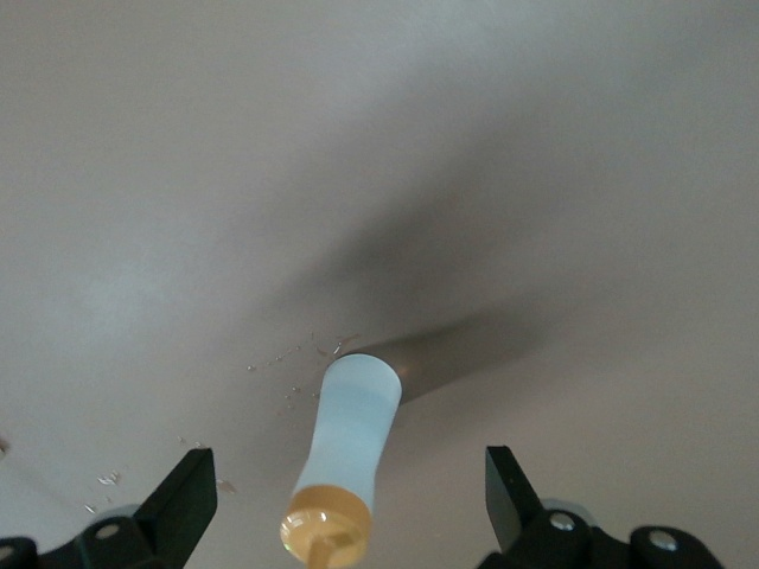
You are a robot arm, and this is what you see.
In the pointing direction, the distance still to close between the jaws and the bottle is 0.087 m.
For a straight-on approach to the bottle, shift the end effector 0.021 m left and 0.089 m down.
